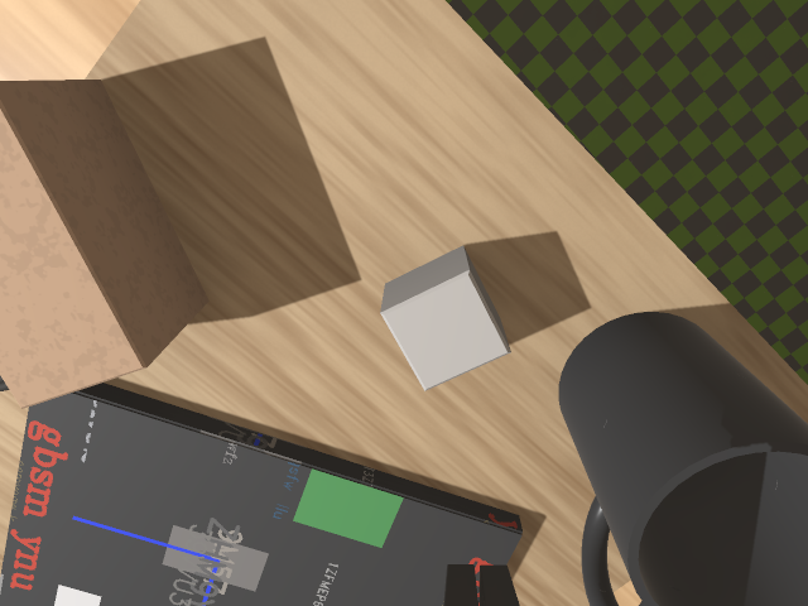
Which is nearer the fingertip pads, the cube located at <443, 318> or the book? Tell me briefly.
My pick is the cube.
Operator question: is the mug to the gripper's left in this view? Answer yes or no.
No.
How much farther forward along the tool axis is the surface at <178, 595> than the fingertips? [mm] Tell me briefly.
129 millimeters.
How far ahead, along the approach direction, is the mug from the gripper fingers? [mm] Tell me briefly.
About 63 millimeters.
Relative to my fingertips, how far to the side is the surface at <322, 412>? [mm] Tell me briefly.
Looks like 54 millimeters to the left.
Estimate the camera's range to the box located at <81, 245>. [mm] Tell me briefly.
It's about 181 millimeters away.
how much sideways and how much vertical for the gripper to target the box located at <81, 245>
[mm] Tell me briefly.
That's 111 millimeters to the left and 49 millimeters up.
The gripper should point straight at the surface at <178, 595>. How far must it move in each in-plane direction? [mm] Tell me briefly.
Move 124 millimeters to the left and 132 millimeters down.
